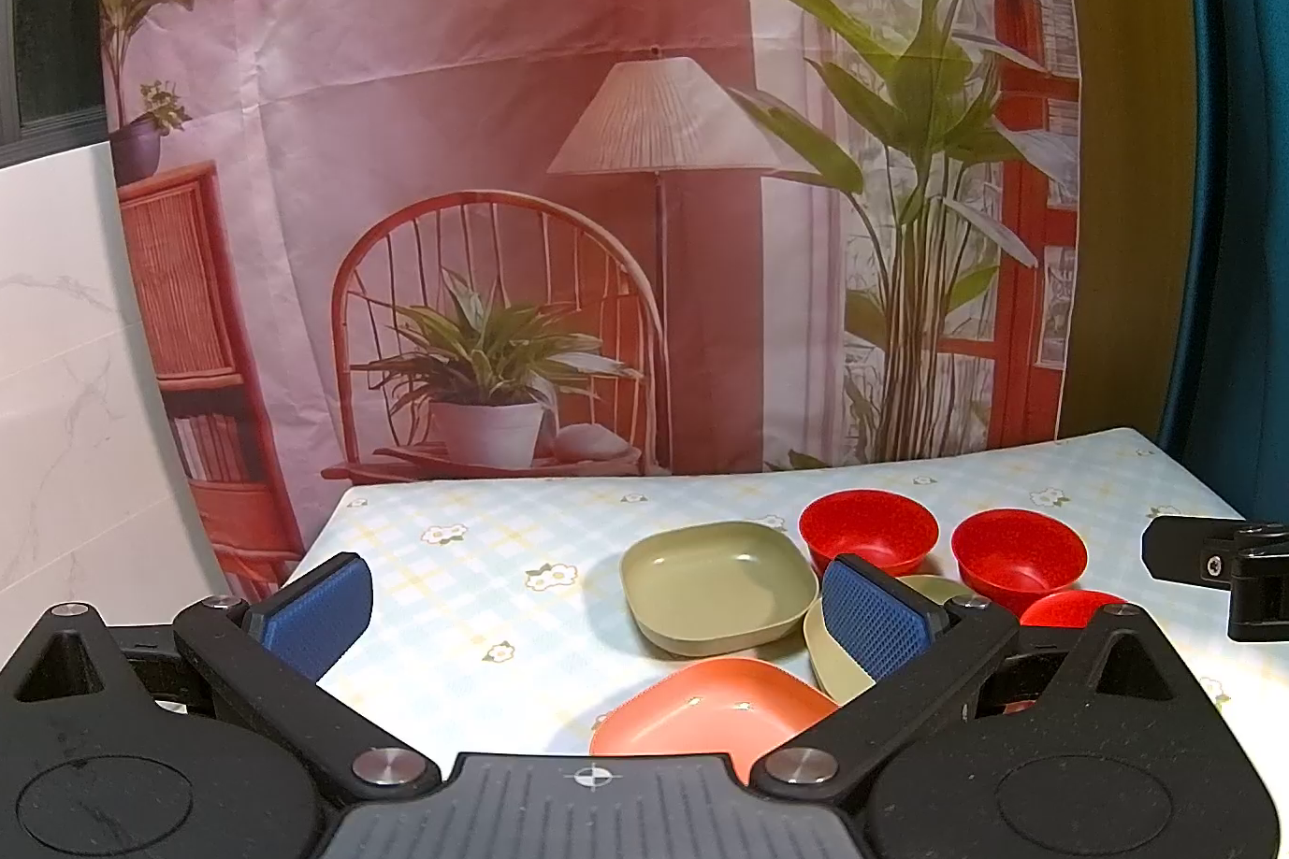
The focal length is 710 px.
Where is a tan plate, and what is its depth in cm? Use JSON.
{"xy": [719, 587], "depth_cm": 53.5}
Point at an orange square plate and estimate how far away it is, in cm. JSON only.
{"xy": [719, 705], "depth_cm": 41.0}
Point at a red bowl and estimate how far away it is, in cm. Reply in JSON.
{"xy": [1016, 557], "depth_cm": 47.7}
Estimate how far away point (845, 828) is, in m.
0.050
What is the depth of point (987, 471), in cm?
64.9
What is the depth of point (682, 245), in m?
0.692
